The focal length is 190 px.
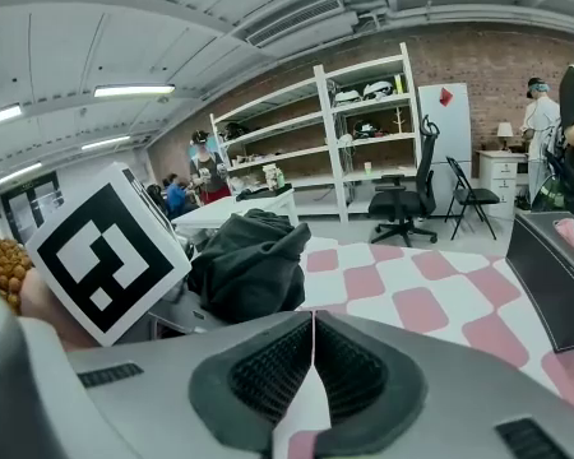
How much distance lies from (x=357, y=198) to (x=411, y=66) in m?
2.13

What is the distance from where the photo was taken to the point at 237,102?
338.8 centimetres

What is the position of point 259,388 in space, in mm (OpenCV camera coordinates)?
(-13, 66, 69)

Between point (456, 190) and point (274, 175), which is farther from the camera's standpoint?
point (456, 190)

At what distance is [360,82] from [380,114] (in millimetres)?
540

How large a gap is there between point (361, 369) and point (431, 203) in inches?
71.59

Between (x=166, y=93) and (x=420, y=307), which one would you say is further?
(x=166, y=93)

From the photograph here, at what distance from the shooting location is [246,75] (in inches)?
116.96

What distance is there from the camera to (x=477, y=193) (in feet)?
4.37

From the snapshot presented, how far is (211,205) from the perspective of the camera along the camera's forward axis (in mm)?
1602

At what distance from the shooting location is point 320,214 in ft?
9.95

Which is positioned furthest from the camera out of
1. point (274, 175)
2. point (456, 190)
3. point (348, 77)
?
point (348, 77)

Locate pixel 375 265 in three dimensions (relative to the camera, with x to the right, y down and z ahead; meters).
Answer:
(0.175, 0.075, 0.355)

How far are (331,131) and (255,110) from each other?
149.5 centimetres

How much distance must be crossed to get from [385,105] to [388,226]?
61.77 inches

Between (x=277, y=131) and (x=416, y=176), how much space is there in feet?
7.64

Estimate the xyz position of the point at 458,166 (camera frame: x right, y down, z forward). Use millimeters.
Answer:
(1552, -570, 1284)

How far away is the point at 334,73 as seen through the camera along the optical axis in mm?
1836

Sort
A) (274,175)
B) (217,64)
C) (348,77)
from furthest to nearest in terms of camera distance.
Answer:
1. (217,64)
2. (348,77)
3. (274,175)

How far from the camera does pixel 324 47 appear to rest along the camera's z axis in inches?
85.23

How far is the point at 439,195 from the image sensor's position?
186.4cm

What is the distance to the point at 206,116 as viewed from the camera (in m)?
3.95

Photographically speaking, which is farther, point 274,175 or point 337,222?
point 337,222
